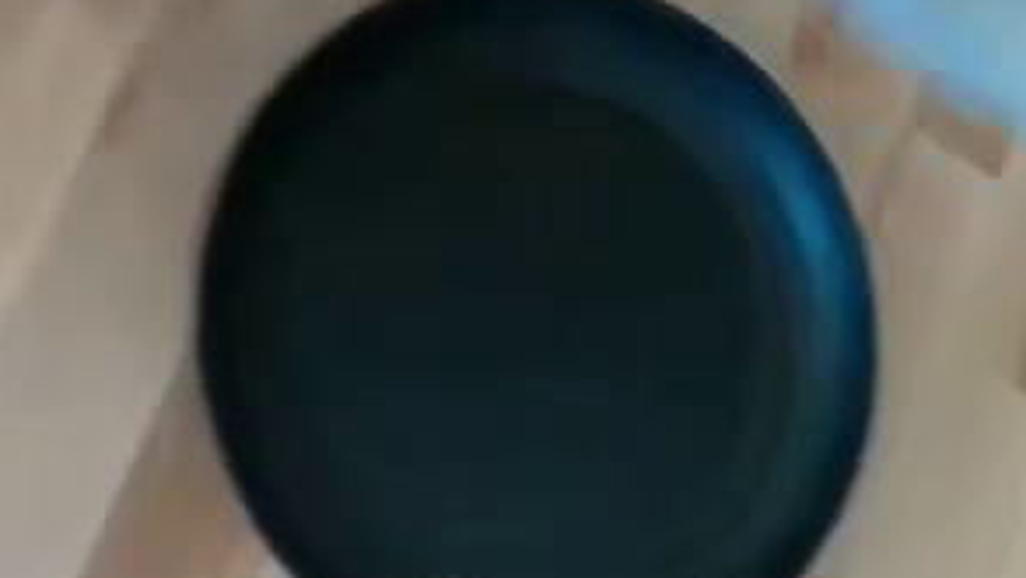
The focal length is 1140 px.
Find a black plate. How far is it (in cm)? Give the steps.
Position in the image: (541, 285)
Edge pixels: (221, 195), (854, 460)
Apparent span = √((854 - 221)² + (460 - 195)²) = 686 px
True span ≈ 19.5 cm
Distance = focal length · true span / apparent span = 1140 · 19.5 / 686 = 32.4 cm
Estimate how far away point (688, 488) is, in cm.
33.4
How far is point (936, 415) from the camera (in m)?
0.378
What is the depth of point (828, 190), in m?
0.336
